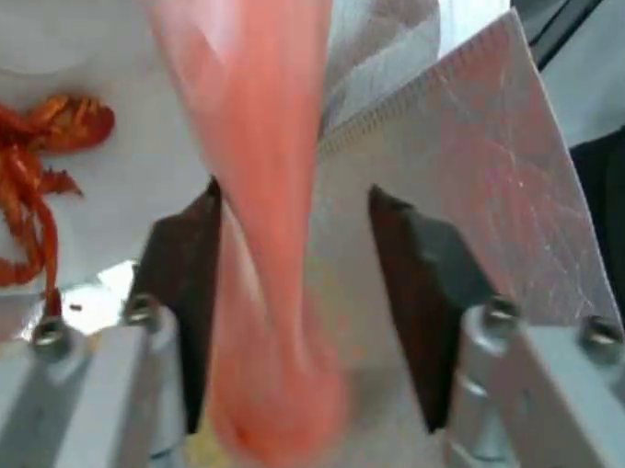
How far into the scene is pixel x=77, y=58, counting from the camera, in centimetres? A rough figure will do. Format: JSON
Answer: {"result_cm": 28}
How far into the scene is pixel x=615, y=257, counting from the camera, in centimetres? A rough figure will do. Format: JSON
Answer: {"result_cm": 60}
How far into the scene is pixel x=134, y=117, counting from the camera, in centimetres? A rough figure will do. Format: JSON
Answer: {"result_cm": 32}
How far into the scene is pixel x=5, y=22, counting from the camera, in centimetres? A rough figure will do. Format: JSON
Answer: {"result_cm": 24}
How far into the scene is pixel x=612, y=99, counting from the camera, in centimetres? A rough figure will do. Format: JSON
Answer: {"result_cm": 218}
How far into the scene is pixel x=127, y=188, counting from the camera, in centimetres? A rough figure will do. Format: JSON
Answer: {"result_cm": 32}
